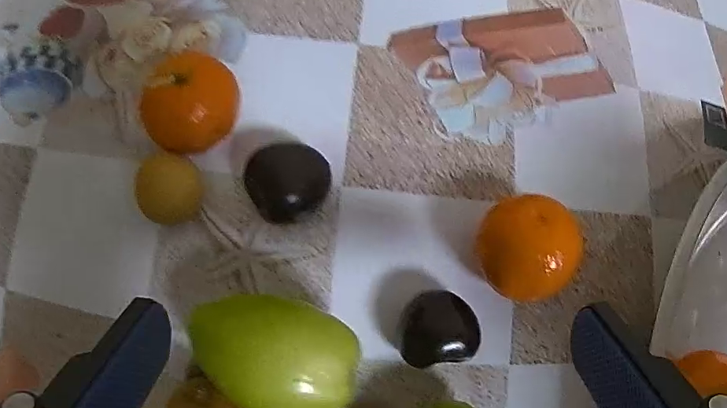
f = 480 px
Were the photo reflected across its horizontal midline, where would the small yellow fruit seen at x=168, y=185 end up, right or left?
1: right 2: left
2
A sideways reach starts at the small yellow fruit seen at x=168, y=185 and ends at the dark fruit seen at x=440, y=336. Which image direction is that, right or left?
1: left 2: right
2
